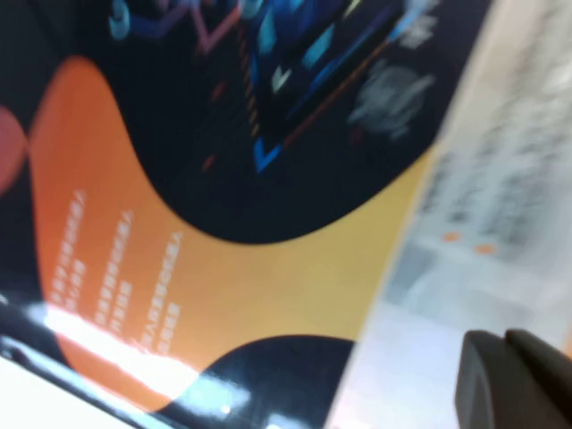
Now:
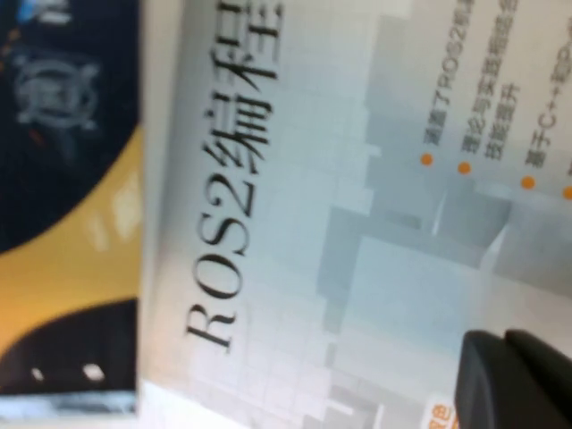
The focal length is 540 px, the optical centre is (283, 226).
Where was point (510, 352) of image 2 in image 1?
on the gripper
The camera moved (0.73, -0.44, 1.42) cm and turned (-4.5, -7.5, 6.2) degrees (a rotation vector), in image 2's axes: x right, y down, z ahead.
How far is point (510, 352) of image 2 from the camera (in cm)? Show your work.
Match in image 1: it moves with the camera, so can't triangulate
Estimated depth: about 10.3 cm
